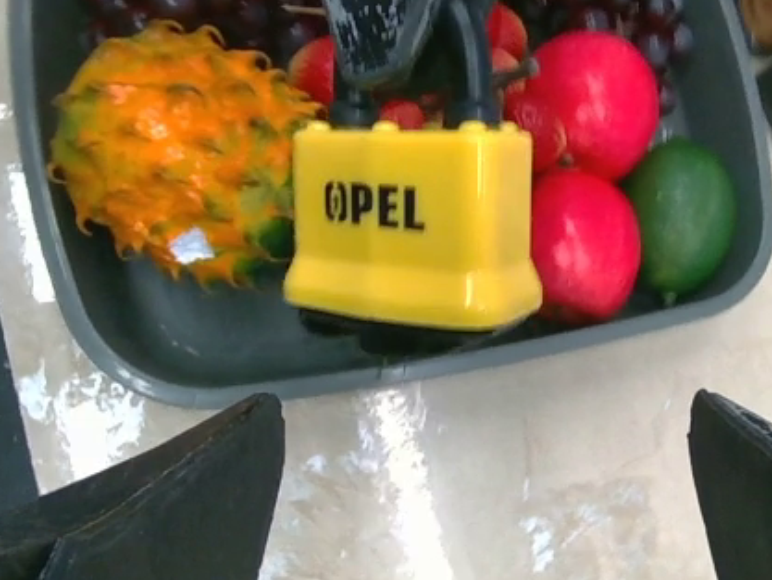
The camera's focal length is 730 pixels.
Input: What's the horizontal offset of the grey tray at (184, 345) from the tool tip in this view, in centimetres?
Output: 14.9 to the left
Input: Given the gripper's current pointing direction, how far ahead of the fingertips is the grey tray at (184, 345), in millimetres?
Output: 135
